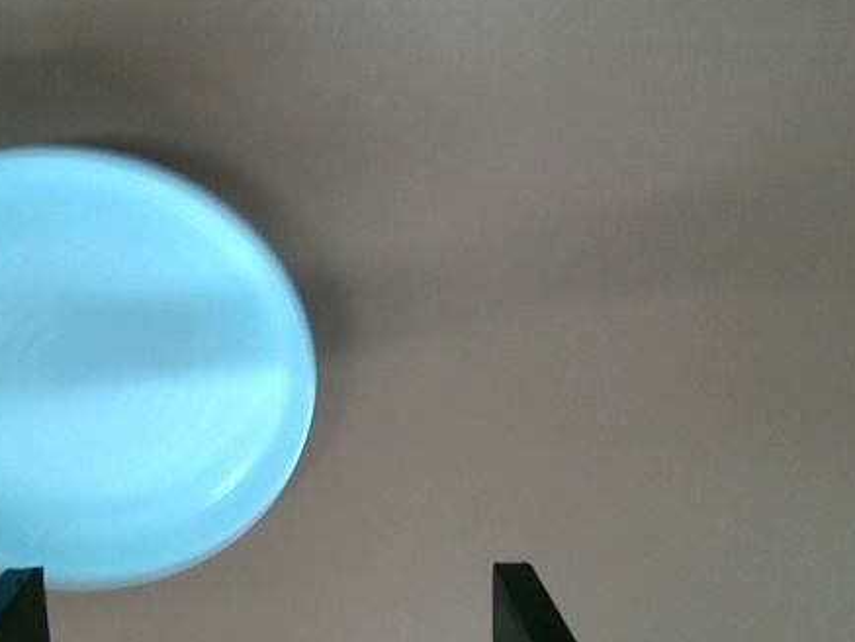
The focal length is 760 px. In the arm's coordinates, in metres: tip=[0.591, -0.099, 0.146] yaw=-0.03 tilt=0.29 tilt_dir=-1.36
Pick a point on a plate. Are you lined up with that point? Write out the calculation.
Plate: pixel (61, 353)
Where the gripper would land: (261, 316)
Gap right in the picture ≈ -0.079 m
Gap up in the picture ≈ -0.013 m
Picture right, in the arm's axes = (cos(yaw), sin(yaw)) = (cos(-0.03), sin(-0.03)) = (1.000, -0.030)
Picture up, in the arm's axes = (-sin(yaw), cos(yaw)) = (0.030, 1.000)
Move = gap right × picture right + gap up × picture up = -0.079 × (1.000, -0.030) + (-0.013) × (0.030, 1.000) = (-0.079, -0.011) m
Target = tip + move = (0.591, -0.099) + (-0.079, -0.011) = (0.512, -0.110) m
Distance to move = √((-0.079)² + (-0.011)²) = 0.080 m
Lined up (within 0.02 m)? 0.080 ≥ 0.02, so no
